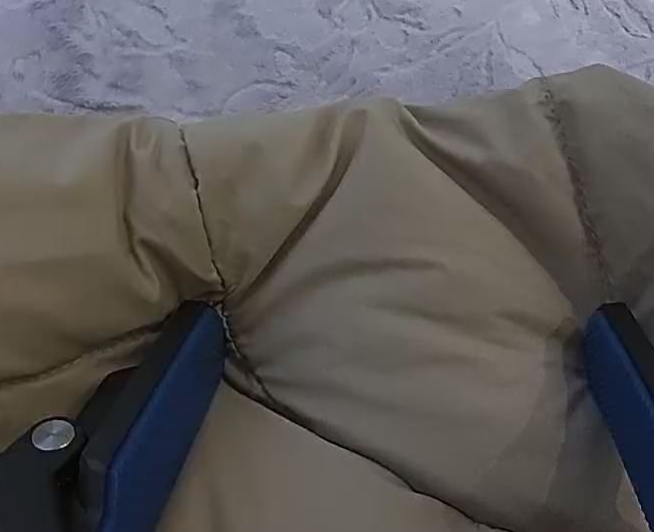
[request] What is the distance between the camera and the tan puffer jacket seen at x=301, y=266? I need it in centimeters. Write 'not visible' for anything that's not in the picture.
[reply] roughly 12.5 cm
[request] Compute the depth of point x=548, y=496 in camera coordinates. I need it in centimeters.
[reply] roughly 11.4 cm
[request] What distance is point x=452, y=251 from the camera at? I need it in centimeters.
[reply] roughly 12.3 cm
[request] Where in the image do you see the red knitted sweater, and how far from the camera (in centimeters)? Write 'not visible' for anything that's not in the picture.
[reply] not visible
